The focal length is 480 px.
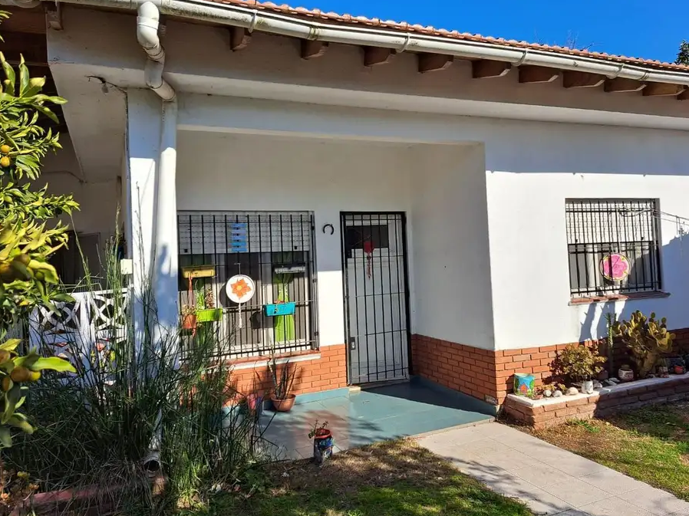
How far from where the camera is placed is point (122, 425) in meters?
4.38

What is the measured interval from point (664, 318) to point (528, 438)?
3.25 metres

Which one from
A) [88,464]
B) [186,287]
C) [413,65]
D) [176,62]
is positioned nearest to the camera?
[88,464]

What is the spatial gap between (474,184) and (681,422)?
14.2ft

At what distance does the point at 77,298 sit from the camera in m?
5.03

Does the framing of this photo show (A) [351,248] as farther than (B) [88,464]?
Yes

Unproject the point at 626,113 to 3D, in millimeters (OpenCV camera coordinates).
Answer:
(4417, -2259, 7238)

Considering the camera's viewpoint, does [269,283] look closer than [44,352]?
No

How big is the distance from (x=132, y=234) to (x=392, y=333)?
495cm

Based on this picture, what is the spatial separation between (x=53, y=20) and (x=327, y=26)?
8.47ft

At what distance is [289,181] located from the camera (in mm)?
7884

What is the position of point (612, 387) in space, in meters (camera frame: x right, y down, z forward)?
(4.00, 1.93, 6.97)

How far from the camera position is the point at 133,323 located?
481 centimetres

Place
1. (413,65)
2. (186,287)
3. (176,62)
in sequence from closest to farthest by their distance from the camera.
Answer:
1. (176,62)
2. (413,65)
3. (186,287)

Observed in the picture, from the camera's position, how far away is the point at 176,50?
16.7 ft

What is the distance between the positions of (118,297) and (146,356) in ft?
2.00

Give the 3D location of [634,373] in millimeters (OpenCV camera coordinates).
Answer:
(4717, 1881, 7577)

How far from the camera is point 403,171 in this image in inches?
347

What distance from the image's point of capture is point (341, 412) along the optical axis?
23.9ft

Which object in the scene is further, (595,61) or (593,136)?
(593,136)

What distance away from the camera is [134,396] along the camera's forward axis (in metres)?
4.45

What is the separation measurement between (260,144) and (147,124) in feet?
8.13

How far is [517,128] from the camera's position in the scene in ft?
23.5
